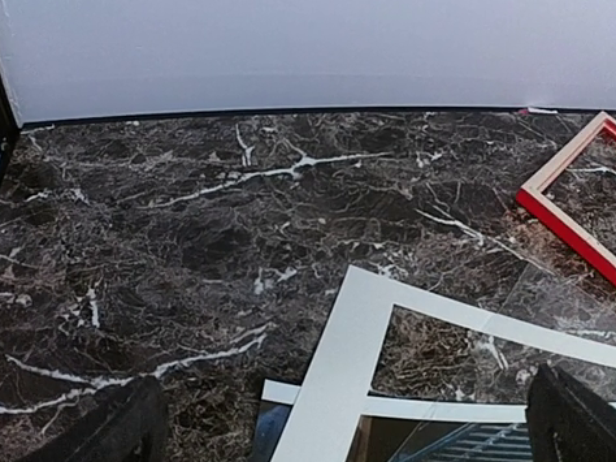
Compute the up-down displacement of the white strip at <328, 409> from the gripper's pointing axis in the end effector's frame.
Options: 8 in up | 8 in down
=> 8 in down
